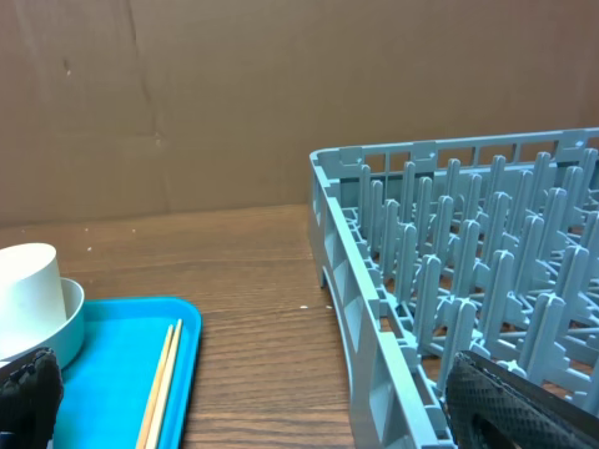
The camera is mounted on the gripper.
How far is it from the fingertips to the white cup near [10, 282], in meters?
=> 0.291 meters
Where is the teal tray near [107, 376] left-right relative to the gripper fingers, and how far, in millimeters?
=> Left: 123 millimeters
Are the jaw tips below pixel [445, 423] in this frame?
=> No
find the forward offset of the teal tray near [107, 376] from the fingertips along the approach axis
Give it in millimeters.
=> 183 millimeters
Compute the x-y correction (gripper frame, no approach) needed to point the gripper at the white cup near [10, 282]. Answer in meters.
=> Left: 0.191 meters and down: 0.102 meters
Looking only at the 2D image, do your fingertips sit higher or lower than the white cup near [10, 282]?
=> Lower
